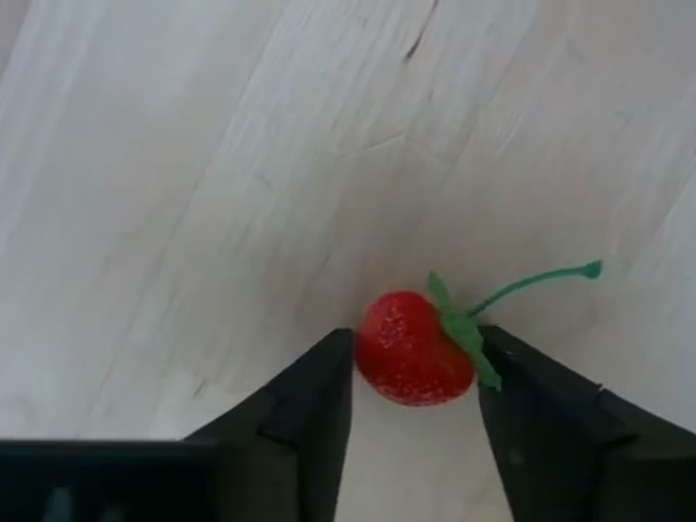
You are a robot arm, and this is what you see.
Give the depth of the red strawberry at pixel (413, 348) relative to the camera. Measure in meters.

Depth: 0.09 meters.

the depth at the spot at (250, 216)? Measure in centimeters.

It's about 10 centimeters away.

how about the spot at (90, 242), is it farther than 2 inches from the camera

Yep.

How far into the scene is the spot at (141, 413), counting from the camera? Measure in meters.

0.10 meters, roughly.

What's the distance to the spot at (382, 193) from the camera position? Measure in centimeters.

Close to 10 centimeters.

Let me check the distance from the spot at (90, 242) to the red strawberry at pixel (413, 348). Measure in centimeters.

Roughly 7 centimeters in a straight line.

